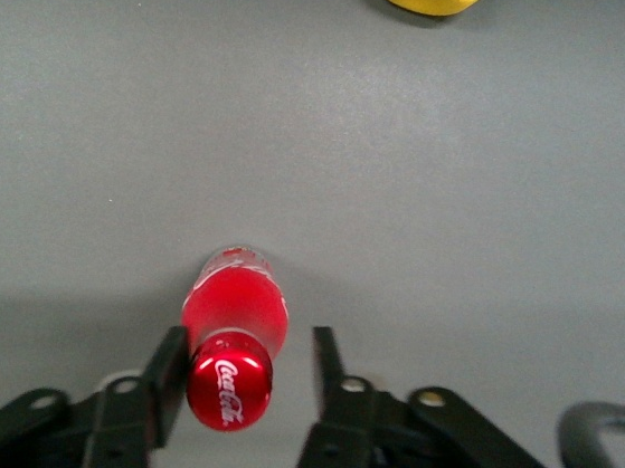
Q1. Tell me the width of the cap in the real world. Report lengths in m. Answer in JSON.
A1. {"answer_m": 0.025}

Q2. Which is the more distant of the bottle and the cap? Answer in JSON.
A2. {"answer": "bottle"}

